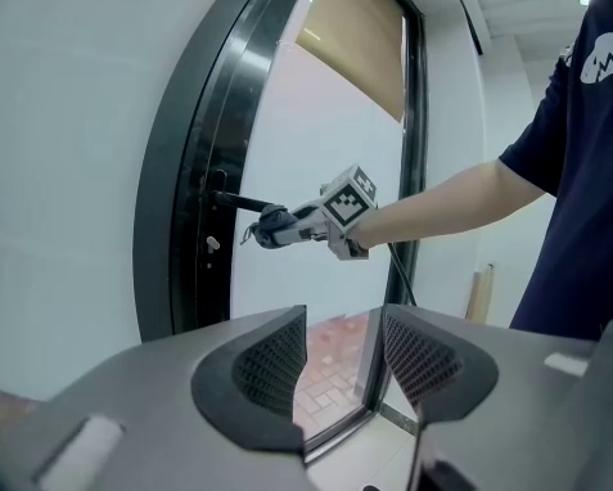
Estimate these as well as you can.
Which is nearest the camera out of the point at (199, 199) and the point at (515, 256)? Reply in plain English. It's the point at (199, 199).
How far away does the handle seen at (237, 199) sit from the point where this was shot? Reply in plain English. Roughly 36.1 cm from the viewpoint.
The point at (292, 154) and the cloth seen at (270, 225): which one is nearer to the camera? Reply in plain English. Should be the cloth seen at (270, 225).
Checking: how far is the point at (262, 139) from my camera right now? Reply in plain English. It's 42.1 cm away.
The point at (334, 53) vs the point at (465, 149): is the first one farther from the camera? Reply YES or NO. NO
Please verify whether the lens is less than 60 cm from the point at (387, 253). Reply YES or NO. NO
